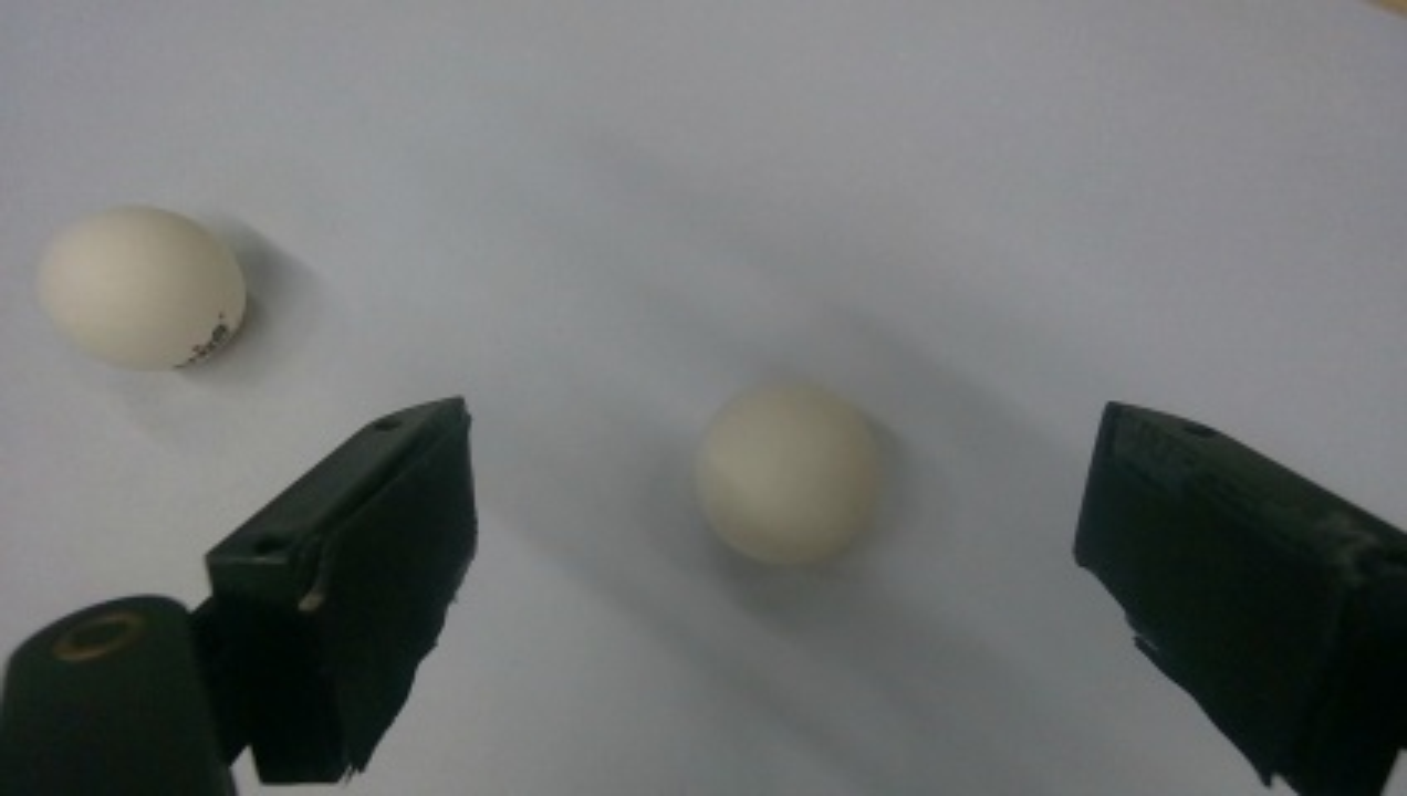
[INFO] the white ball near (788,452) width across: 3.7 centimeters
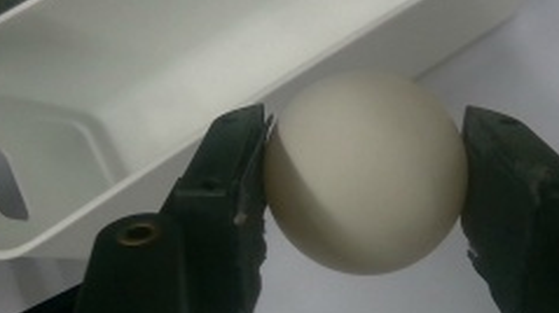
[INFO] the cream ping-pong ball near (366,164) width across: 3.7 centimeters
